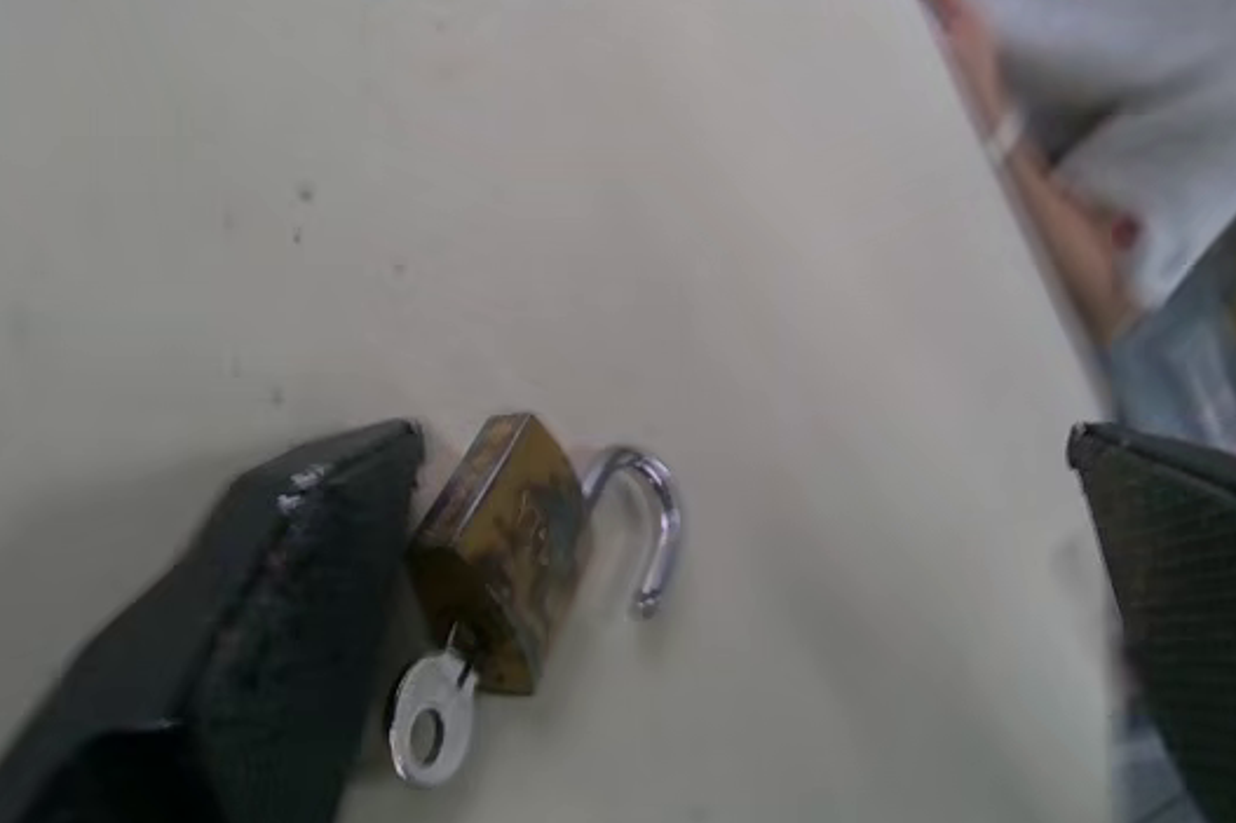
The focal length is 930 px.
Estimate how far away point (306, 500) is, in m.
0.075
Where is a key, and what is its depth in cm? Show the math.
Location: (432, 718)
Edge pixels: (425, 787), (437, 652)
Apparent size = √((437 − 425)² + (787 − 652)²) = 136 px
Actual size ≈ 1.2 cm
Distance from the camera = focal length × actual size ÷ apparent size = 930 × 1.2 ÷ 136 = 8.2 cm
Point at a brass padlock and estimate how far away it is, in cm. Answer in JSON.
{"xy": [500, 547], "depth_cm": 10.0}
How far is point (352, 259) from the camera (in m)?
0.108
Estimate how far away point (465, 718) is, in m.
0.093
